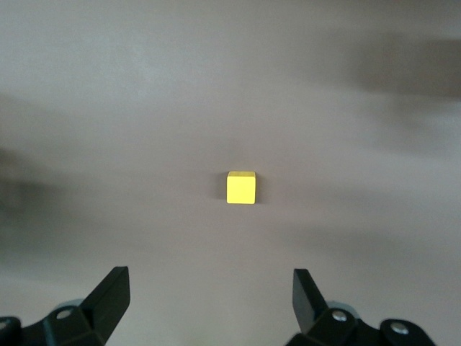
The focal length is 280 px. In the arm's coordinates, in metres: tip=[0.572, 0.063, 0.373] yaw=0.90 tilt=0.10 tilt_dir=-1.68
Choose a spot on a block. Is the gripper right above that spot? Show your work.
Block: at (240, 182)
Where the gripper would land: (240, 176)
Error right in the picture ≈ 0.000 m
Error up in the picture ≈ -0.009 m
Picture right, in the arm's axes = (cos(yaw), sin(yaw)) = (cos(0.90), sin(0.90)) = (0.622, 0.783)
Picture up, in the arm's axes = (-sin(yaw), cos(yaw)) = (-0.783, 0.622)
Move = error right · picture right + error up · picture up = 0.000 · (0.622, 0.783) + (-0.009) · (-0.783, 0.622) = (0.007, -0.006) m
New position = tip + move = (0.572, 0.063) + (0.007, -0.006) = (0.579, 0.057) m
Distance to move = √(0.007² + (-0.006)²) = 0.009 m
Lined up (within 0.02 m)? 0.009 < 0.02, so yes
